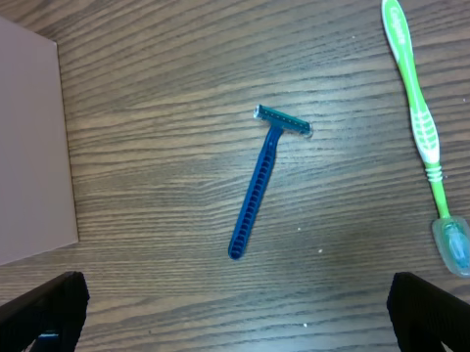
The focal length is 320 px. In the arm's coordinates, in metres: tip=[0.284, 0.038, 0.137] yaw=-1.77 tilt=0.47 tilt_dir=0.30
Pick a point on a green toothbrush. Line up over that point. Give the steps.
Green toothbrush: at (422, 126)
Spot straight below the gripper: (281, 218)
Error right in the image ≈ 0.091 m
Error up in the image ≈ 0.065 m
Image right, in the arm's axes = (cos(yaw), sin(yaw)) = (cos(-1.77), sin(-1.77)) = (-0.198, -0.980)
Image up, in the arm's axes = (-sin(yaw), cos(yaw)) = (0.980, -0.198)
Move = error right × image right + error up × image up = 0.091 × (-0.198, -0.980) + 0.065 × (0.980, -0.198) = (0.046, -0.102) m
Goal = tip + move = (0.284, 0.038) + (0.046, -0.102) = (0.330, -0.064) m
Distance to move = √(0.046² + (-0.102)²) = 0.112 m
Lined up already (within 0.02 m)? 0.112 ≥ 0.02, so no
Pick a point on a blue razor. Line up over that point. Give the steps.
Blue razor: at (261, 186)
Spot straight below the gripper: (281, 218)
Error right in the image ≈ -0.014 m
Error up in the image ≈ 0.025 m
Image right, in the arm's axes = (cos(yaw), sin(yaw)) = (cos(-1.77), sin(-1.77)) = (-0.198, -0.980)
Image up, in the arm's axes = (-sin(yaw), cos(yaw)) = (0.980, -0.198)
Move = error right × image right + error up × image up = -0.014 × (-0.198, -0.980) + 0.025 × (0.980, -0.198) = (0.027, 0.009) m
Goal = tip + move = (0.284, 0.038) + (0.027, 0.009) = (0.311, 0.047) m
Distance to move = √(0.027² + 0.009²) = 0.028 m
Lined up already (within 0.02 m)? 0.028 ≥ 0.02, so no
